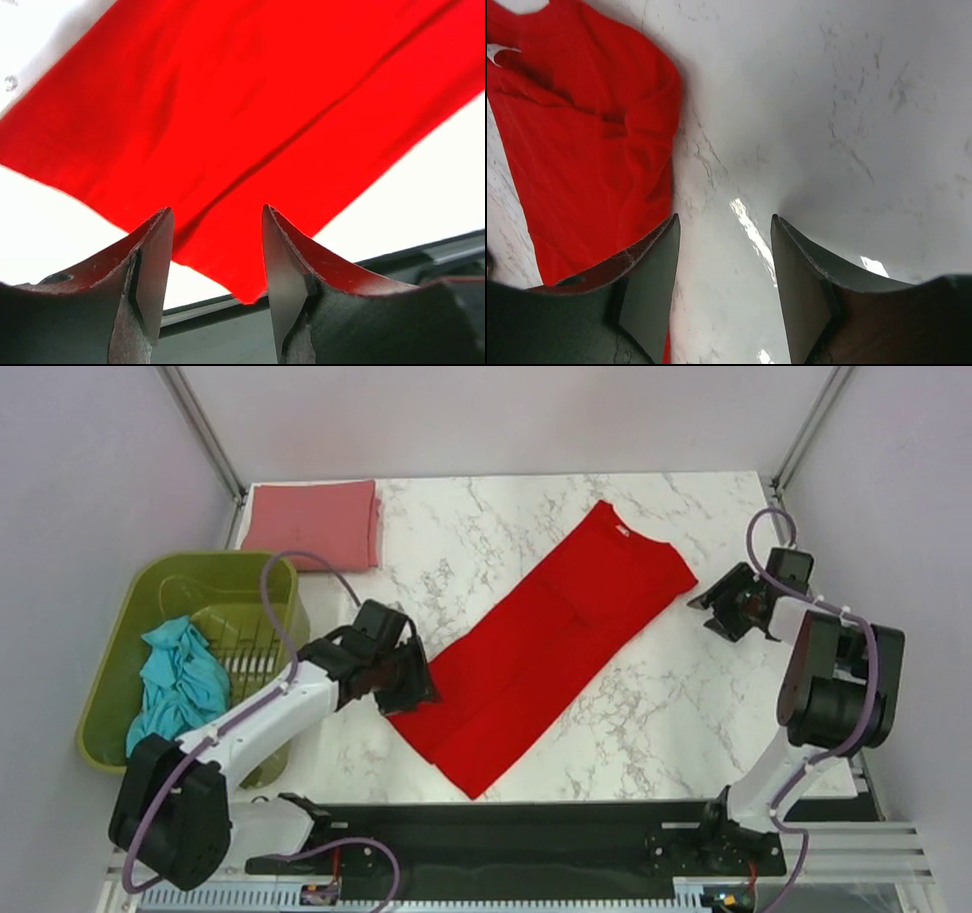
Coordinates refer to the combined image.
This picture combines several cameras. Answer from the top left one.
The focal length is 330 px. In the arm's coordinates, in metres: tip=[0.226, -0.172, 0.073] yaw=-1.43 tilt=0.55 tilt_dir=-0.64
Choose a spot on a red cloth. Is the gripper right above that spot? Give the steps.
Red cloth: at (224, 97)
Spot straight below the gripper: (174, 158)
Gap right in the picture ≈ 0.032 m
Gap up in the picture ≈ 0.034 m
Picture right, in the arm's axes = (cos(yaw), sin(yaw)) = (cos(-1.43), sin(-1.43)) = (0.140, -0.990)
Picture up, in the arm's axes = (-sin(yaw), cos(yaw)) = (0.990, 0.140)
Move = gap right × picture right + gap up × picture up = 0.032 × (0.140, -0.990) + 0.034 × (0.990, 0.140) = (0.038, -0.027) m
Target = tip + move = (0.226, -0.172) + (0.038, -0.027) = (0.264, -0.199) m
Length of the move = √(0.038² + (-0.027)²) = 0.047 m
Lined up (within 0.02 m)? 0.047 ≥ 0.02, so no
